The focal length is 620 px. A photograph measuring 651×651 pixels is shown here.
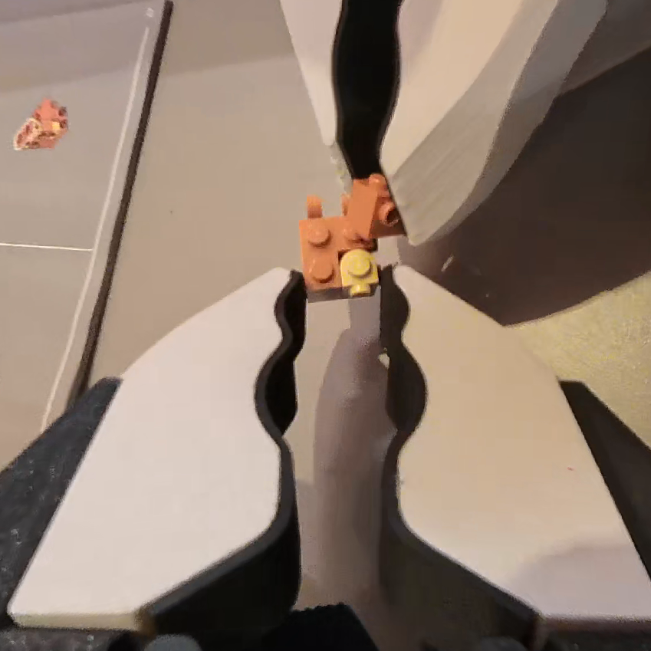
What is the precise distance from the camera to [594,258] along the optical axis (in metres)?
0.147

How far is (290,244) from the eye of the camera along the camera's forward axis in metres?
0.183

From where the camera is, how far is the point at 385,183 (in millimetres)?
122

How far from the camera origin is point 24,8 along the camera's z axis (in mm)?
256

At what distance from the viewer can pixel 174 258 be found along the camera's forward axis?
7.87 inches

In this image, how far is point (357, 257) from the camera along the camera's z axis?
0.131 m

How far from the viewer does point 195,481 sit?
0.254 ft

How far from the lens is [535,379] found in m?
0.093
